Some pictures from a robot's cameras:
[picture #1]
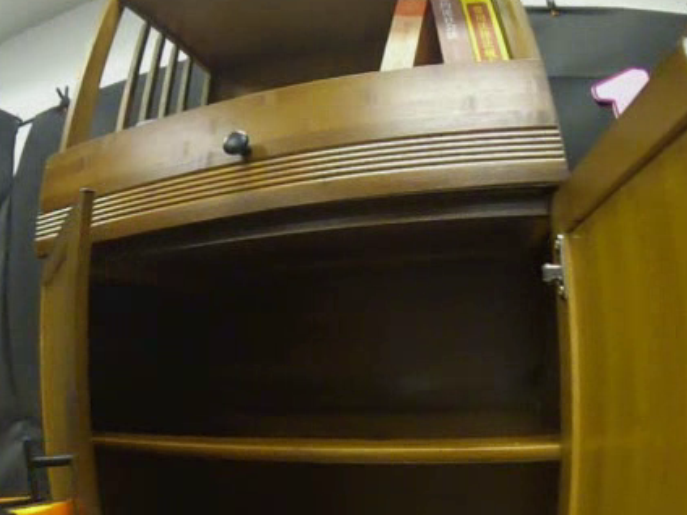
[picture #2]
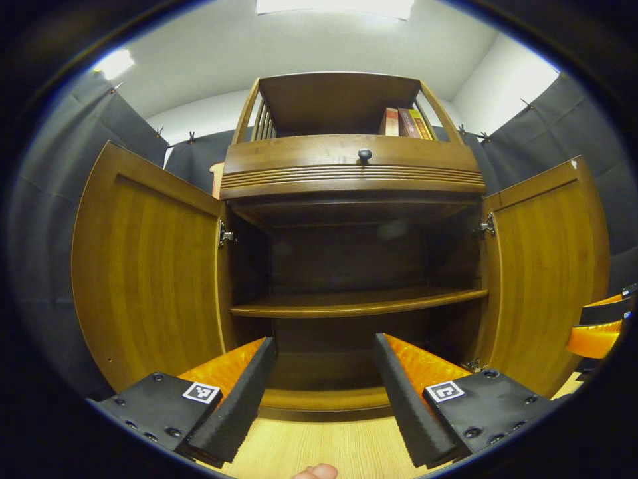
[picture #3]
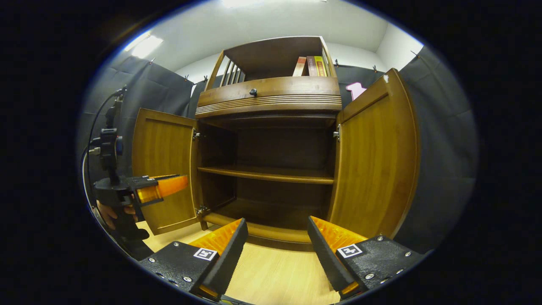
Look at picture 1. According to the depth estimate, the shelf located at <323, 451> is 42.1 cm from the camera.
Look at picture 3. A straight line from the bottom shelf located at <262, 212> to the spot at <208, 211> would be 30.5 cm long.
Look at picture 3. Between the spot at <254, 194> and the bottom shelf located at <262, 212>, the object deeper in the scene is the spot at <254, 194>.
